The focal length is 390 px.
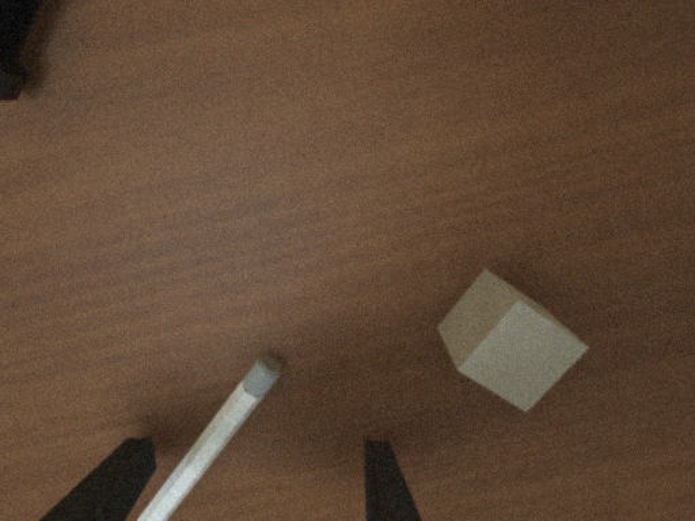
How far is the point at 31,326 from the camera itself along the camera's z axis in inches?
5.43

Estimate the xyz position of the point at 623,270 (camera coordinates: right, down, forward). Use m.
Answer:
(0.093, 0.003, 0.133)

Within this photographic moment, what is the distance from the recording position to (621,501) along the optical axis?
164 mm

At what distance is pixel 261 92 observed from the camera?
0.378ft

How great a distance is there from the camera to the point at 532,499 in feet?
0.536

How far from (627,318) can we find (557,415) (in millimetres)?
45

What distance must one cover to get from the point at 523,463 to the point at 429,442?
0.039 metres

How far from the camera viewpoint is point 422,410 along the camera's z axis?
0.491 feet

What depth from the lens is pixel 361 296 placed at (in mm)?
135

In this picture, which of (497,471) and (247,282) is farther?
(497,471)

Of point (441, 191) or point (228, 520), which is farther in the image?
point (228, 520)

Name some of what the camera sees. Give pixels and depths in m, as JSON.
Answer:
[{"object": "pencil", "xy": [213, 438], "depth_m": 0.142}, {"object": "block", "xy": [508, 341], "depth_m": 0.111}]

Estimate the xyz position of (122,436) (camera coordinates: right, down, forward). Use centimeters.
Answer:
(-8.7, 6.8, 15.3)

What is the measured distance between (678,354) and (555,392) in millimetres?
45

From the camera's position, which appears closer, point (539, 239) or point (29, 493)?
point (539, 239)

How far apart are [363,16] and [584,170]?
0.081m

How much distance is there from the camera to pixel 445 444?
155 mm

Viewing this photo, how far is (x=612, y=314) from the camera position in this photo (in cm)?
13.8
